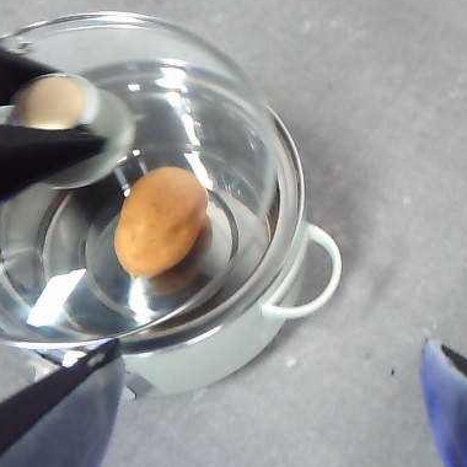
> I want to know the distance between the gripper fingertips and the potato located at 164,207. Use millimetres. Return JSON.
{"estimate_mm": 297}
